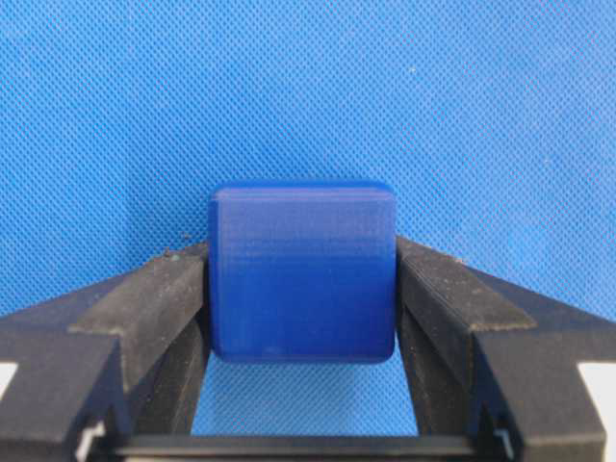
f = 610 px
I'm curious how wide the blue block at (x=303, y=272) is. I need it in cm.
4.2 cm.
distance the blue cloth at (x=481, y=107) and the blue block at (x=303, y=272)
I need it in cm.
7.4 cm.
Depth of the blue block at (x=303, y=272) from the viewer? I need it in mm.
137 mm.
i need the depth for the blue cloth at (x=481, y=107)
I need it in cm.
17.0 cm.
